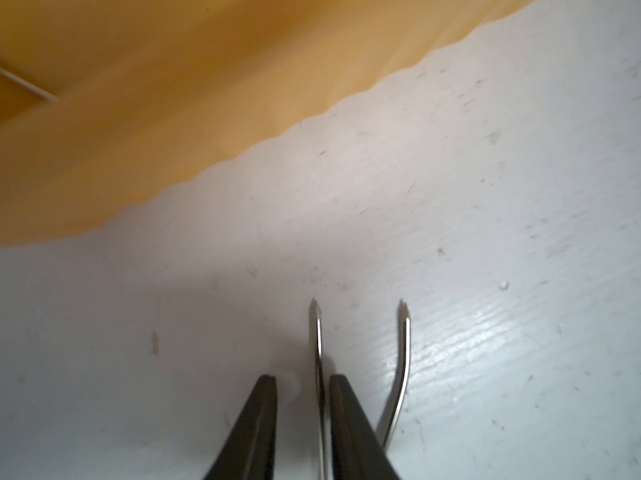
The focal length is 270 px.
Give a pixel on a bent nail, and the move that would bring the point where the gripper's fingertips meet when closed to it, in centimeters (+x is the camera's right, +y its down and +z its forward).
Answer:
(403, 366), offset (3.3, -1.0, -0.5)

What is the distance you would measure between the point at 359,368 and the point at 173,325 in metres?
0.06

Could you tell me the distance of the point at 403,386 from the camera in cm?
9.1

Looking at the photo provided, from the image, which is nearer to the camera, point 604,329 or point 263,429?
point 263,429

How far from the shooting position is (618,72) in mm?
88

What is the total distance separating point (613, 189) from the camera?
3.58 inches

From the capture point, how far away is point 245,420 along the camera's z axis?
0.239 feet

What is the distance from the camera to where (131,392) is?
0.286 ft

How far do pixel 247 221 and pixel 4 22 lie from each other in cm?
9.1

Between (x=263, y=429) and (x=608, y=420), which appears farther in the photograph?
(x=608, y=420)

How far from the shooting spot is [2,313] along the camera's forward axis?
83 mm

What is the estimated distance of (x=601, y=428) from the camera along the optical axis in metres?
0.10

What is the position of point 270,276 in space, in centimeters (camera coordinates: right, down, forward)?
(-1.7, 1.1, 8.7)

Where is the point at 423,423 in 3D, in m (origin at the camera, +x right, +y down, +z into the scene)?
(0.034, 0.057, 0.093)

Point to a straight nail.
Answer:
(317, 341)

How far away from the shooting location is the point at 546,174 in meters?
0.09

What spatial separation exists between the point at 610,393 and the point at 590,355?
0.046 feet
